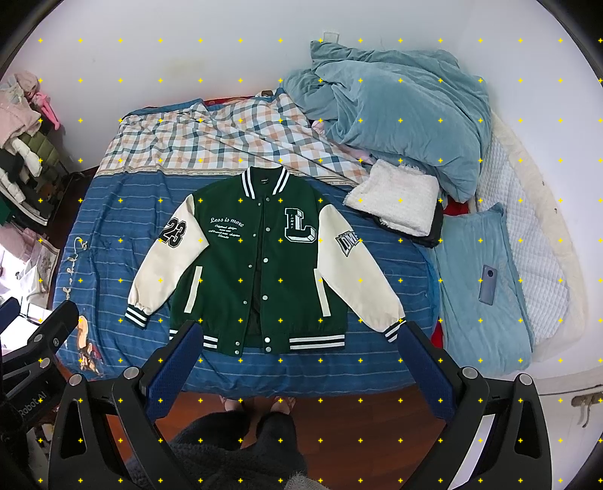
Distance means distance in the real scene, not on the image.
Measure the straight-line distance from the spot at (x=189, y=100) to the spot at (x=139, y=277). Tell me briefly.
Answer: That's roughly 1095 mm.
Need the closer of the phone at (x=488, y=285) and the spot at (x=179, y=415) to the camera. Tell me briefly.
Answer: The phone at (x=488, y=285), I think.
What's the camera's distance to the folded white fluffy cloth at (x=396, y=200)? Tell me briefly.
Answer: Somewhere near 752 mm.
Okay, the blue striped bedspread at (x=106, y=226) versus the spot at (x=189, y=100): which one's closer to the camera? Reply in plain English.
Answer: The blue striped bedspread at (x=106, y=226), by the look of it.
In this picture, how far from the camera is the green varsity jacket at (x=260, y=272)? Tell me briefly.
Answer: Somewhere near 697 mm.
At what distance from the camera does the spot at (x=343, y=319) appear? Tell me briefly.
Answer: Estimated at 656 mm.
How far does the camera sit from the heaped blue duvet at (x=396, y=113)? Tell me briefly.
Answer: It's roughly 653 mm from the lens.
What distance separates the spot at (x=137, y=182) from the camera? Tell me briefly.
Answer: It's about 802 mm away.
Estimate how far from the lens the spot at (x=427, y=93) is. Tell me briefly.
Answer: It's 630 mm away.
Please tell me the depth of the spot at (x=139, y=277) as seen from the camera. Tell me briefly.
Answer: It's roughly 637 mm from the lens.
